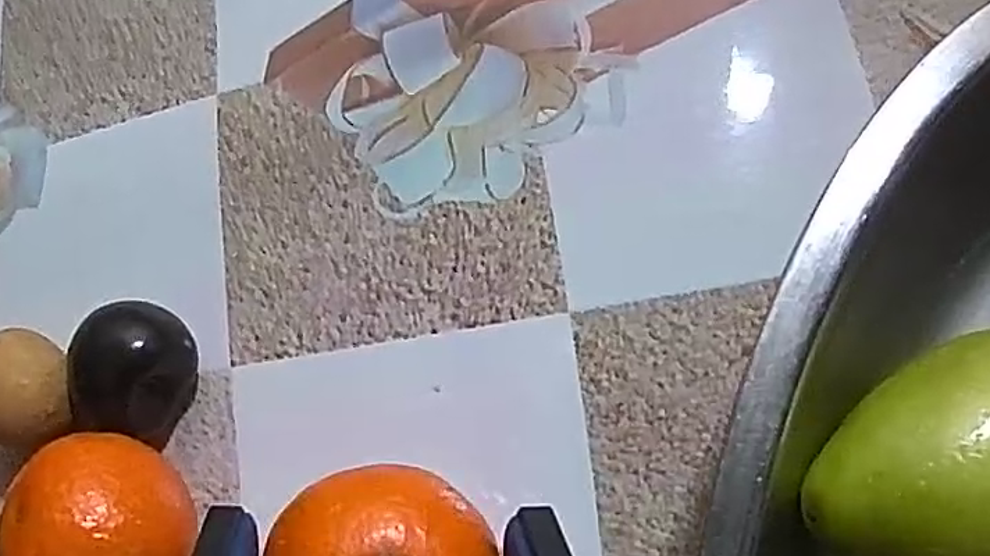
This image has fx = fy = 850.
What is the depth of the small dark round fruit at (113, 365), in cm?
16.7
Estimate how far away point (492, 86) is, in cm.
16.3
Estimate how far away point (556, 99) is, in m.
0.158
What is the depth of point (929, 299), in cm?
12.1
